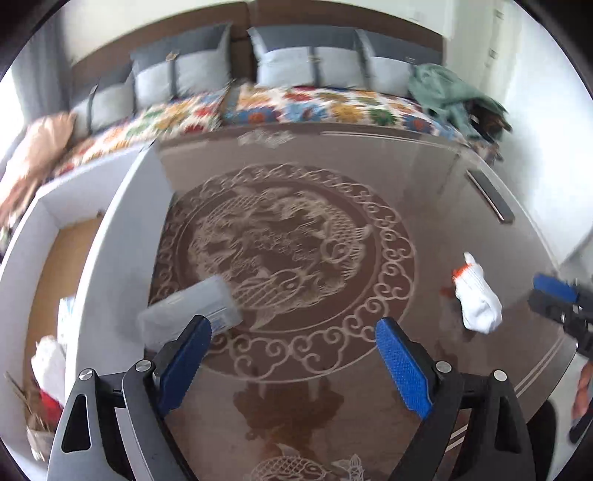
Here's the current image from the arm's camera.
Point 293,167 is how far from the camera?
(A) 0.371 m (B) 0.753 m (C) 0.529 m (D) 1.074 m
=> (A) 0.371 m
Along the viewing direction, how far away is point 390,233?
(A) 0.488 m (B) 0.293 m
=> (B) 0.293 m
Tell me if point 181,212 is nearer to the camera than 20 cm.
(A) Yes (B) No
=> (B) No
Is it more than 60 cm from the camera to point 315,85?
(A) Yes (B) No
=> (A) Yes
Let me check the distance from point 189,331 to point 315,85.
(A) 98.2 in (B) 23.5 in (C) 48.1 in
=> (C) 48.1 in
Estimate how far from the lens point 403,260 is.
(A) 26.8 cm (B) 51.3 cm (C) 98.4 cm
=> (A) 26.8 cm
